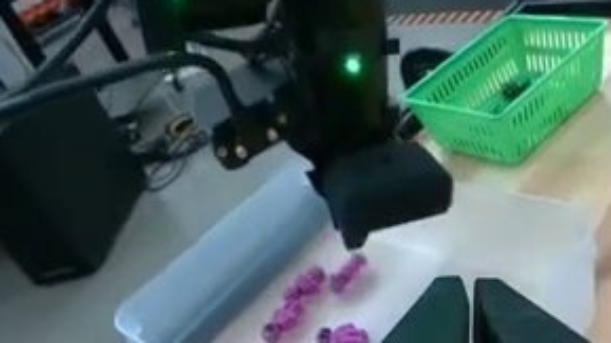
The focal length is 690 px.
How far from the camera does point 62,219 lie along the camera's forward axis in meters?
2.41

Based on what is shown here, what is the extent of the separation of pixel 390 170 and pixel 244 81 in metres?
0.09

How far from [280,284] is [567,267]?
0.778 ft

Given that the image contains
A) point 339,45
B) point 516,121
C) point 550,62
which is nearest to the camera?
point 339,45

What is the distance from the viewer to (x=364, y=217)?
0.34 meters

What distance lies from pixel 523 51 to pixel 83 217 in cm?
214.2

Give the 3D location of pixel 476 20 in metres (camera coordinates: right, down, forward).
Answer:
(0.760, -0.668, 2.965)

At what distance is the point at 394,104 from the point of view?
0.39m

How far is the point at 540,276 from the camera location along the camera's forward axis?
41.1 cm

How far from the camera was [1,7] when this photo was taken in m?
3.23

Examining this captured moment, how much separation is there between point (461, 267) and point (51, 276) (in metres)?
2.33

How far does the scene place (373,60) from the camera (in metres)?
0.36

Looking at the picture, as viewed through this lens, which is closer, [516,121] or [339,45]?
[339,45]

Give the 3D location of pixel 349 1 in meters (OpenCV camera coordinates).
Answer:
(0.023, -0.084, 0.342)

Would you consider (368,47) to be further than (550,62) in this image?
No

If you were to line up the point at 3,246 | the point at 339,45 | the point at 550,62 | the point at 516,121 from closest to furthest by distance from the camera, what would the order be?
the point at 339,45
the point at 516,121
the point at 550,62
the point at 3,246

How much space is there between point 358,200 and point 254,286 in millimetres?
205

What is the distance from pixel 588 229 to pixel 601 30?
0.26m

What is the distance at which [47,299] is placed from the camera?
8.163 feet

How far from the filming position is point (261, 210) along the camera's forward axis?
51.5 cm

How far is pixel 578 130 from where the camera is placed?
1.720ft

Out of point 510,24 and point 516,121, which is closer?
point 516,121

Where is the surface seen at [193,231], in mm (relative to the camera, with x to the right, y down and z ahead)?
(-380, 212, 2476)
